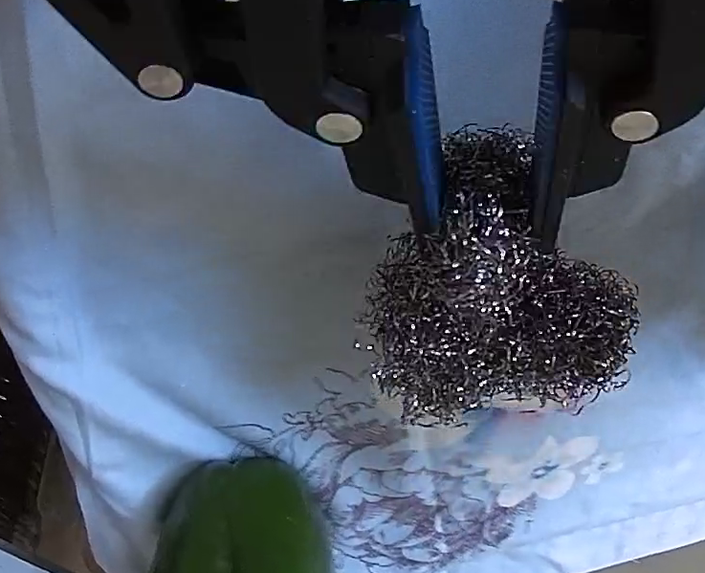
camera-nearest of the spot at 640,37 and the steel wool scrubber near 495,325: the spot at 640,37
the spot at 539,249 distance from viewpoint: 0.11 m
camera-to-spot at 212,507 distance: 0.20 m
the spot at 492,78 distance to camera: 0.15 m
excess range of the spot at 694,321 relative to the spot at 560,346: 0.08 m
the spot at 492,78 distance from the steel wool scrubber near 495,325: 0.07 m
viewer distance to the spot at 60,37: 0.13 m
